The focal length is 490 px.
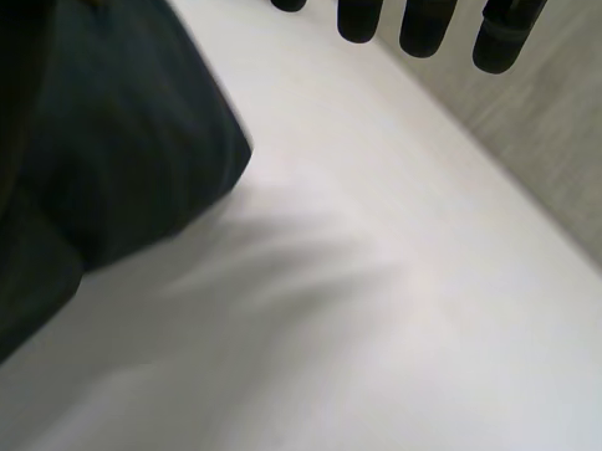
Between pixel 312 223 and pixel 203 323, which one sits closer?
pixel 203 323

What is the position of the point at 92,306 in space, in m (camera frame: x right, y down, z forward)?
(-0.078, 0.030, 0.178)

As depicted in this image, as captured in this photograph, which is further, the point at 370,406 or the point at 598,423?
the point at 598,423

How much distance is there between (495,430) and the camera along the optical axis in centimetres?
26.5

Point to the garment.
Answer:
[141, 138]

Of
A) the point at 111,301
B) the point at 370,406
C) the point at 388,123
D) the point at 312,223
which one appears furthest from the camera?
the point at 388,123

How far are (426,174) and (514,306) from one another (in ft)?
0.470

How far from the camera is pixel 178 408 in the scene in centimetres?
17.3

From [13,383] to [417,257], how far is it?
260 mm

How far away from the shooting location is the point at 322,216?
0.308 m

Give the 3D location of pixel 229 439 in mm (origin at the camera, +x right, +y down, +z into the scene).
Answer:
(-26, 77, 176)

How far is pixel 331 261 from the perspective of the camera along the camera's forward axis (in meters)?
0.283

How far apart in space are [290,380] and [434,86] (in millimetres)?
571

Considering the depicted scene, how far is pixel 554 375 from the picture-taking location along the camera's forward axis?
34.2 centimetres

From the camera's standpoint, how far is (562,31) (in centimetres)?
57.7

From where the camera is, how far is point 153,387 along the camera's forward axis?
0.172 metres

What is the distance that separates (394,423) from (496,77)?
53.0cm

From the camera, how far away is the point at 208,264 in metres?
0.227
